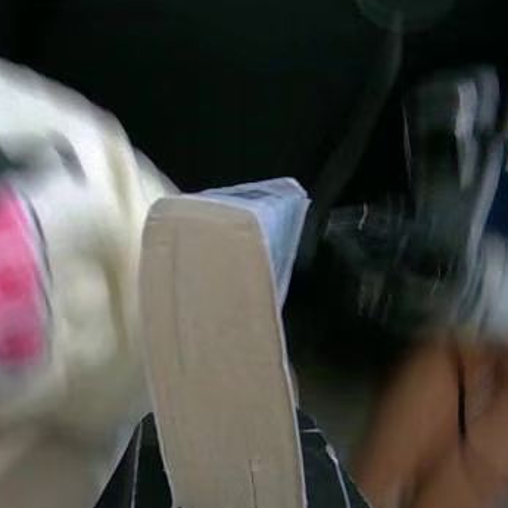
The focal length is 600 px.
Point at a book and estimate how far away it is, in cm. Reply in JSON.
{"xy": [220, 249], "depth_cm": 6.7}
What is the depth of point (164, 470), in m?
0.07
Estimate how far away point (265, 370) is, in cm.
6.7
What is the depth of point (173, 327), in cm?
6.8
